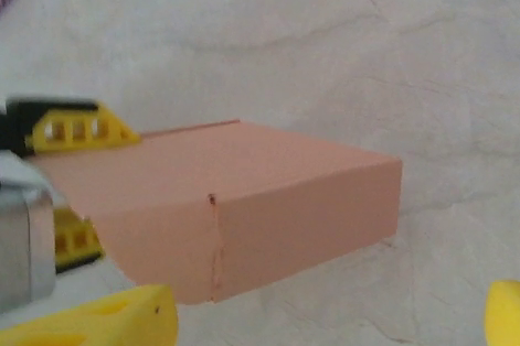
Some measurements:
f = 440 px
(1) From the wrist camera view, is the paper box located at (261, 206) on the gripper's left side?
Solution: yes
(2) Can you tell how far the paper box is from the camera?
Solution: The camera is 15.9 cm from the paper box.
